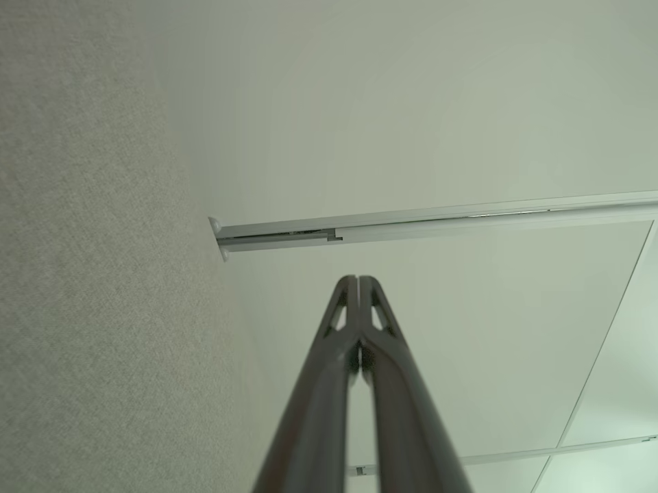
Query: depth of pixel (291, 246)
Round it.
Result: About 79cm
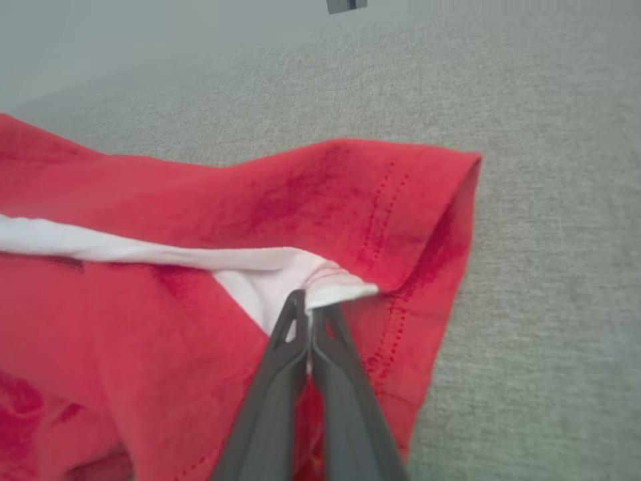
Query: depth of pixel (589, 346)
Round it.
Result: About 9cm
